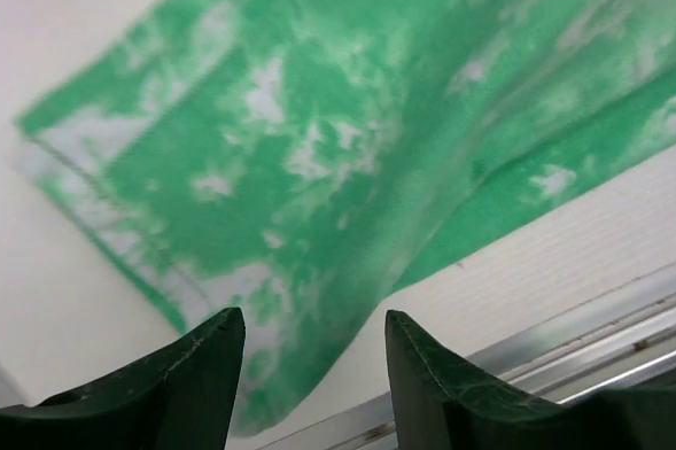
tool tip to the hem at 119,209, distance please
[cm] Roughly 8 centimetres.
